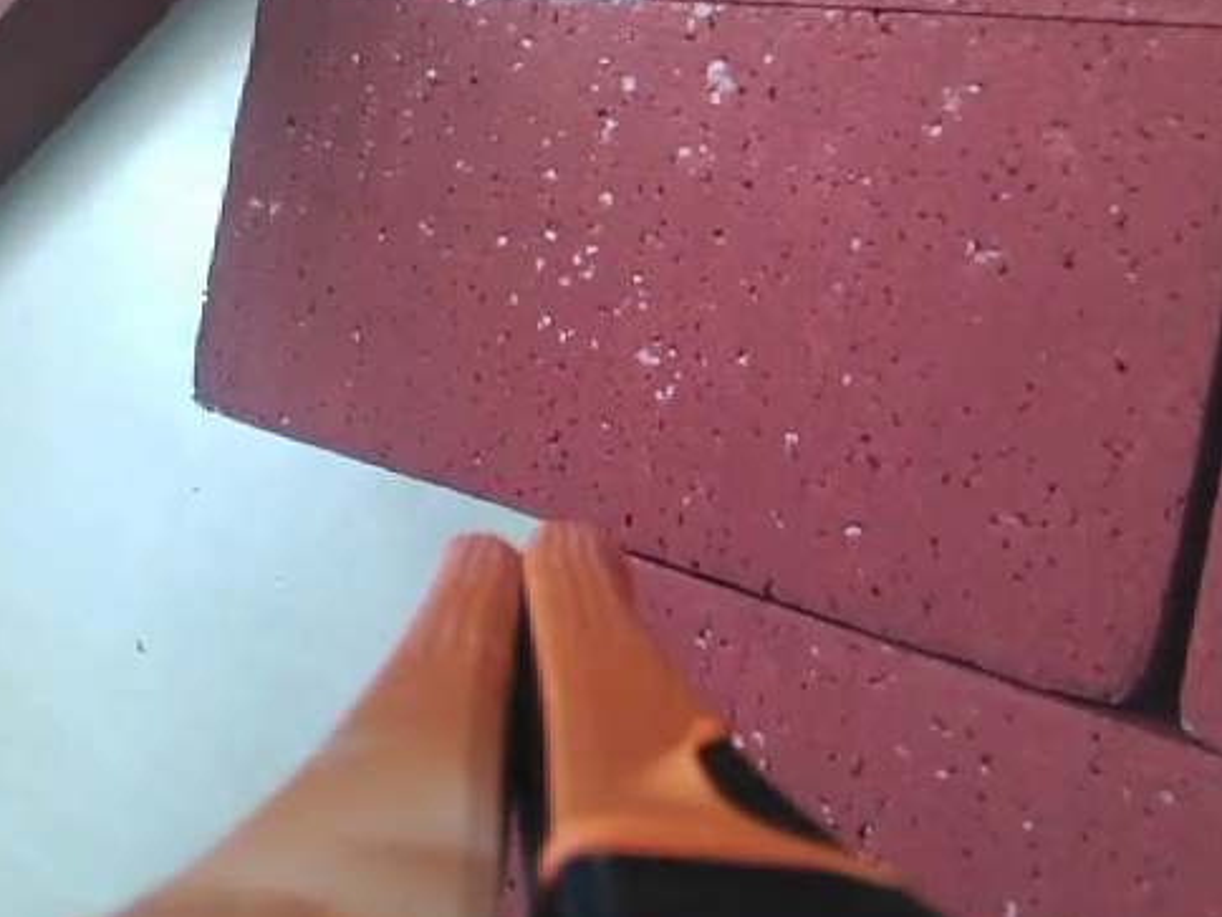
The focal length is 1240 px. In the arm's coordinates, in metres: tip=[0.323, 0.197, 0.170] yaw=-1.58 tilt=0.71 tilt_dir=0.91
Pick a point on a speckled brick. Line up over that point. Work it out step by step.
Speckled brick: pixel (831, 306)
Going straight down, the gripper lands at: (922, 503)
Error right in the image ~ -0.017 m
Error up in the image ~ 0.037 m
Image right, in the arm's axes = (cos(yaw), sin(yaw)) = (cos(-1.58), sin(-1.58)) = (-0.009, -1.000)
Image up, in the arm's axes = (-sin(yaw), cos(yaw)) = (1.000, -0.009)
Move = error right * image right + error up * image up = -0.017 * (-0.009, -1.000) + 0.037 * (1.000, -0.009) = (0.037, 0.017) m
Target = tip + move = (0.323, 0.197) + (0.037, 0.017) = (0.360, 0.214) m
Distance to move = sqrt(0.037**2 + 0.017**2) = 0.041 m
Lined up to begin with (within 0.02 m)? 0.041 >= 0.02, so no
